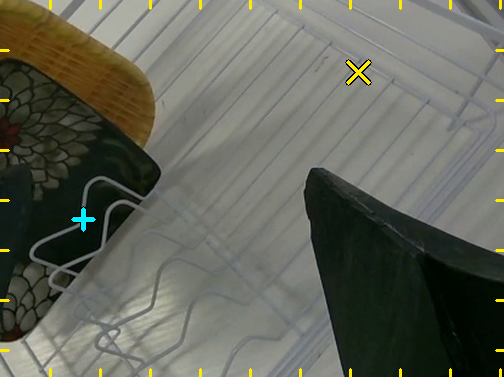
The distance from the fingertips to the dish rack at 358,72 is 302 mm.
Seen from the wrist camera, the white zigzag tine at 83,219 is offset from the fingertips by 71 mm left.
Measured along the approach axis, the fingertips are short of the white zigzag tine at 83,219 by 91 mm.
